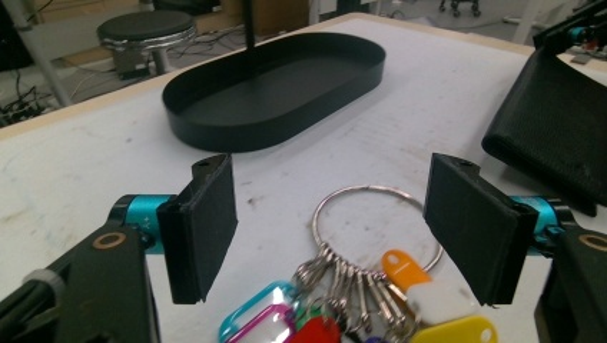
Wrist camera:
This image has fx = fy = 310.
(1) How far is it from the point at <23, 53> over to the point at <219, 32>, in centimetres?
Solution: ~134.0 centimetres
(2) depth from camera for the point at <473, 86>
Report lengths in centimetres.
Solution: ~39.1 centimetres
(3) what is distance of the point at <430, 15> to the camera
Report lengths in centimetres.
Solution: ~302.1 centimetres
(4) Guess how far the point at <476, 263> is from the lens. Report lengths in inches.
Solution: ~3.3 inches
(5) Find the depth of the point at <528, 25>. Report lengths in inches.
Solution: ~88.7 inches
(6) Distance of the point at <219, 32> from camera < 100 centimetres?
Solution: no
